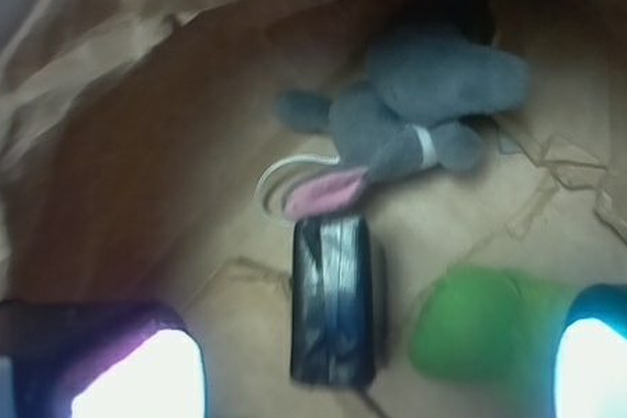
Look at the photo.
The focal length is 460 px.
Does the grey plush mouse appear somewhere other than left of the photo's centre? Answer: Yes.
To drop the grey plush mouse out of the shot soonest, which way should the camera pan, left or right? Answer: Left.
